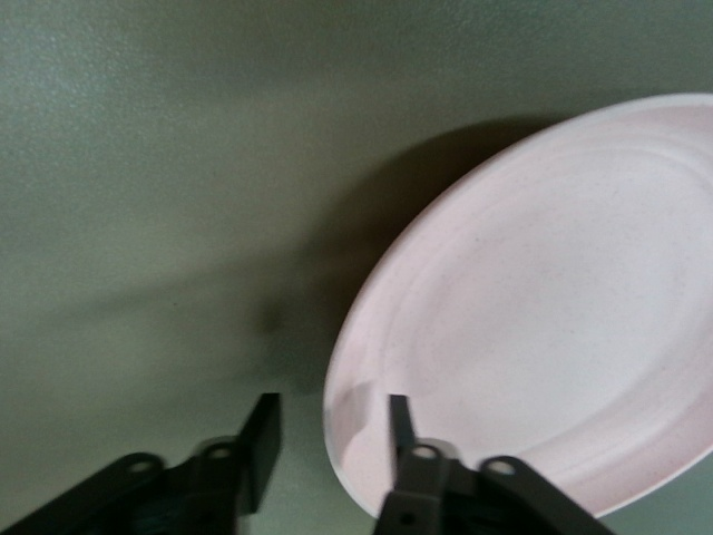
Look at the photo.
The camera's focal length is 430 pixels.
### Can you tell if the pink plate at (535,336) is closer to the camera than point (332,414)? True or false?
false

